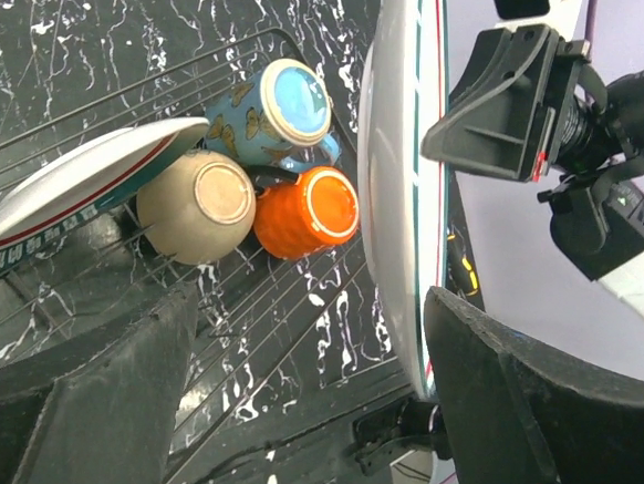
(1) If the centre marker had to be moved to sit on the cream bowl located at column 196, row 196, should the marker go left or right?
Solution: left
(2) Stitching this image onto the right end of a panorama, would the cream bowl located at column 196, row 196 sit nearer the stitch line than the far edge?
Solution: yes
